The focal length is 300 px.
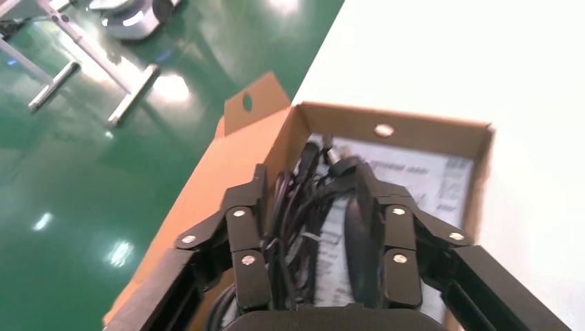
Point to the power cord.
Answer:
(294, 207)

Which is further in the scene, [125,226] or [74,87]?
[74,87]

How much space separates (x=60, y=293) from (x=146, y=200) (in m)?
0.491

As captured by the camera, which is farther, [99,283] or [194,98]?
[194,98]

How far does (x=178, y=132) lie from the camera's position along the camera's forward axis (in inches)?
62.65

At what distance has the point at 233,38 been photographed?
1942 mm

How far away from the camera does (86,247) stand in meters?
1.322

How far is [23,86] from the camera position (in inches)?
84.14

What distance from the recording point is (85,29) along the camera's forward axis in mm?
2418

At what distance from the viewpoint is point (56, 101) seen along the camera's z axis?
197.0 centimetres

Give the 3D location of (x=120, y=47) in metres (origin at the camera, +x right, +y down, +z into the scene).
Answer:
(-1.256, -0.888, 2.163)

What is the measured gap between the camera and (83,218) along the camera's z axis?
55.74 inches

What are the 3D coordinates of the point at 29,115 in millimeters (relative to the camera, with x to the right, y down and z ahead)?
(-1719, -351, 1938)

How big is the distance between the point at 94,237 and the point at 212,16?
1.654 m

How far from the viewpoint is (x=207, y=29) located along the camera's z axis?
205.8cm

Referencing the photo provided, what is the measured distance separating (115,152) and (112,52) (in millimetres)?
989

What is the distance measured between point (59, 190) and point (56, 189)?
2.8 centimetres
